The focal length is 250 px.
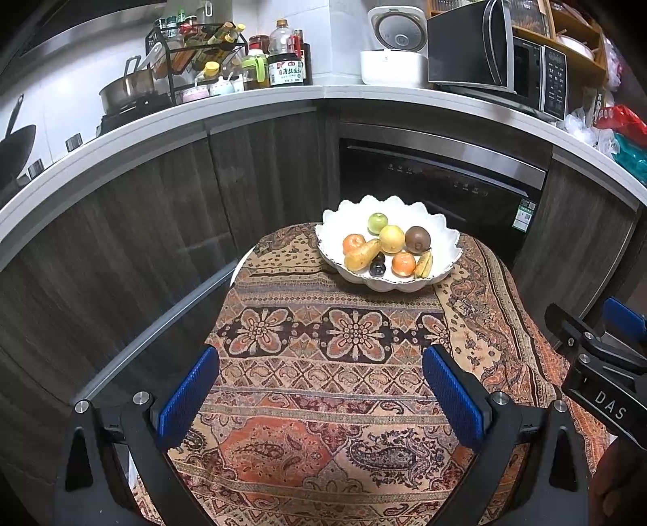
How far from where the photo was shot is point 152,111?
438 millimetres

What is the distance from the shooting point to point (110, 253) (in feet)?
1.063

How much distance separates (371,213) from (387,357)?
34.4cm

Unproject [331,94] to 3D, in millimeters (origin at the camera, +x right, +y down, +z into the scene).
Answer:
(31, -505, 563)

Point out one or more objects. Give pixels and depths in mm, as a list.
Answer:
- small green apple (377, 222): 524 mm
- white scalloped ceramic bowl (446, 239): 463 mm
- yellow round fruit (391, 239): 468 mm
- patterned orange-and-brown tablecloth (344, 387): 304 mm
- brown kiwi-like fruit (417, 239): 464 mm
- orange pear-shaped fruit (362, 254): 428 mm

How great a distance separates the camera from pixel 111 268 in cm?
33.4

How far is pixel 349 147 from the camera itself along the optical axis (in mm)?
673

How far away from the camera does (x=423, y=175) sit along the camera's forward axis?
0.593m

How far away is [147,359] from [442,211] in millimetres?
849

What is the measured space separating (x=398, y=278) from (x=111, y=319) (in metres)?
0.570

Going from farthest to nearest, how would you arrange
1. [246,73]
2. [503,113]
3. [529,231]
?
[246,73] → [529,231] → [503,113]

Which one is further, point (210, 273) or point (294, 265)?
point (210, 273)

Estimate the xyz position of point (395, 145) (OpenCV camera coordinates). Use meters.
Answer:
(0.202, -0.349, 0.585)

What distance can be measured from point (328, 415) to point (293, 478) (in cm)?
9.4

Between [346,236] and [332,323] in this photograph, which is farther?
[346,236]

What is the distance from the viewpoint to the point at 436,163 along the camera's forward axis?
0.550 m

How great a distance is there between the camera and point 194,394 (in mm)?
80

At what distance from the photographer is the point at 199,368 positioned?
0.288ft
